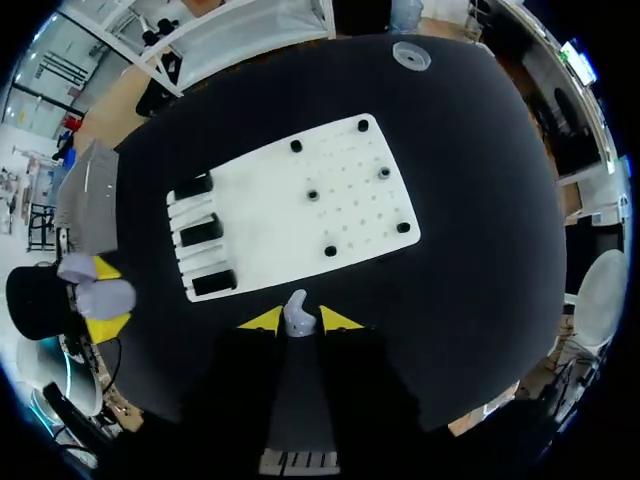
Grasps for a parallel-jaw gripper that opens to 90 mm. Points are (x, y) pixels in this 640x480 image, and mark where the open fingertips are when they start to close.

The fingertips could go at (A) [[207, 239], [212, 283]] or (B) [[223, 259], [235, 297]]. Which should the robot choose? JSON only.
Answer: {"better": "B", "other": "finger_hits_object"}

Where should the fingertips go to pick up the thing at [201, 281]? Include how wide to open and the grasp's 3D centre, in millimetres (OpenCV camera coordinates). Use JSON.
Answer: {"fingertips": [[216, 263], [226, 297]], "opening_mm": 42, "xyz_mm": [-101, 55, 228]}

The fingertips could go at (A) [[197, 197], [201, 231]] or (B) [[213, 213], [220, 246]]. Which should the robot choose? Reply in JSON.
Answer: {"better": "B", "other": "finger_hits_object"}

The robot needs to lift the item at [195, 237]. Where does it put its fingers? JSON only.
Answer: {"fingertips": [[203, 216], [211, 250]]}

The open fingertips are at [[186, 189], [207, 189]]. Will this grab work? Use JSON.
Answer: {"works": false, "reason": "too_narrow"}

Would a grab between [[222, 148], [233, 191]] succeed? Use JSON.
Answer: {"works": false, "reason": "misses"}

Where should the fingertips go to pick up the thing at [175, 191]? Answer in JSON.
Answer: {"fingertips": [[196, 174], [199, 204]]}

